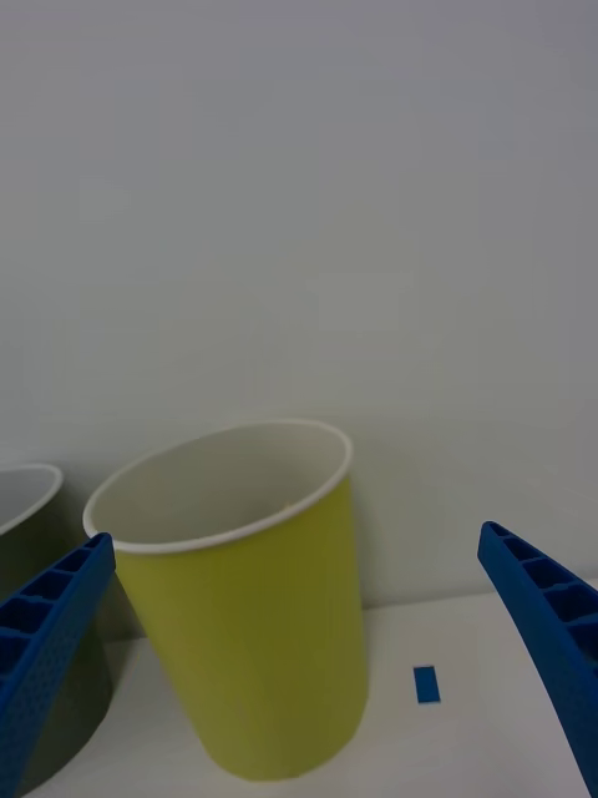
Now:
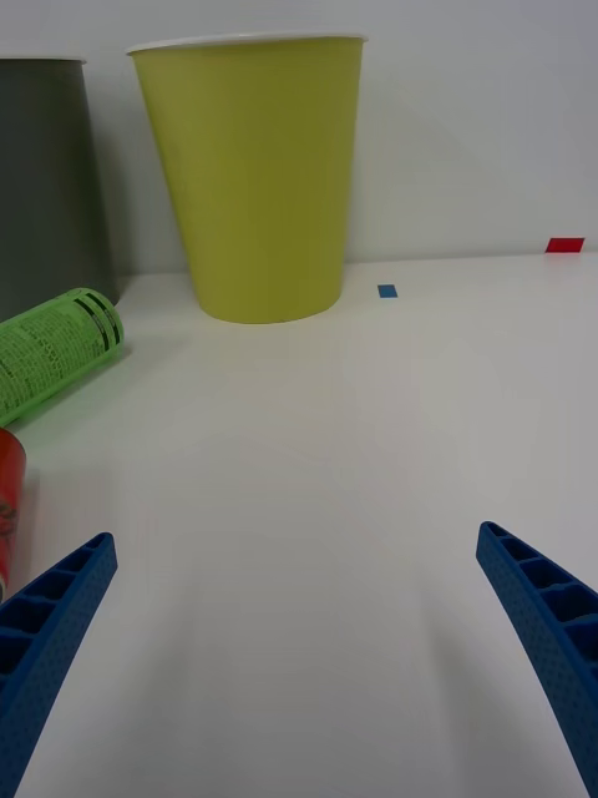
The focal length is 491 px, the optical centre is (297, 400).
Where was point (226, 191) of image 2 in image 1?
[206, 659]
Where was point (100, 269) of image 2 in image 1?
[82, 688]
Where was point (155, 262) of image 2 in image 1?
hidden
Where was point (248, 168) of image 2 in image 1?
[228, 640]
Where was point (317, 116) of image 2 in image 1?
[304, 575]
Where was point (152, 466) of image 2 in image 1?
out of view
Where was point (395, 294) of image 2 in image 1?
[436, 695]
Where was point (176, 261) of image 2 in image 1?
hidden
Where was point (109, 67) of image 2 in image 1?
[96, 455]
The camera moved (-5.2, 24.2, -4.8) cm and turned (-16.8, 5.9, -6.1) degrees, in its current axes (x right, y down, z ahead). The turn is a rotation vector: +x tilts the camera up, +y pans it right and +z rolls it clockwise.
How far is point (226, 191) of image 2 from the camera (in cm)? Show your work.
Same point in image 1: (206, 659)
Lens distortion: small
Corrected for the turn = (206, 659) rotated by (16.8, -5.9, 6.1) degrees = (146, 487)
Disparity in y = 487 - 191 = 296 px
Pixels from centre = 487 - 400 = 87 px
Depth = (focal length × move down - pixels from centre × move ahead) / disparity = (491 × 24.2 - 87 × (-4.8)) / 296 = (11882.2 - (-417.6)) / 296 = 12299.8 / 296 = 41.6 cm
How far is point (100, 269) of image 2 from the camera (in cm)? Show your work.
Same point in image 1: (82, 688)
Lens distortion: small
Corrected for the turn = (82, 688) rotated by (16.8, -5.9, 6.1) degrees = (26, 504)
Disparity in y = 504 - 269 = 235 px
Pixels from centre = 504 - 400 = 104 px
Depth = (focal length × move down - pixels from centre × move ahead) / disparity = (491 × 24.2 - 104 × (-4.8)) / 235 = (11882.2 - (-499.2)) / 235 = 12381.4 / 235 = 52.7 cm
